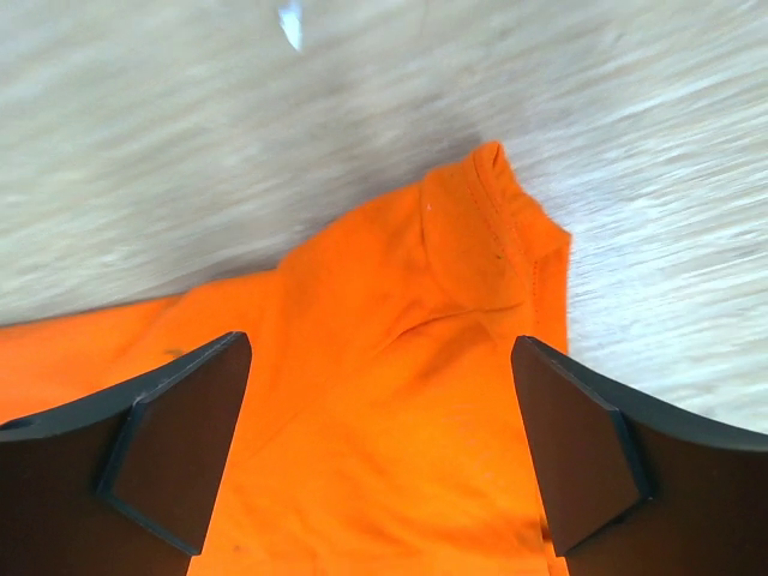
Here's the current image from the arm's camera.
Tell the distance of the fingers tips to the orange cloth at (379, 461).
11.4 cm
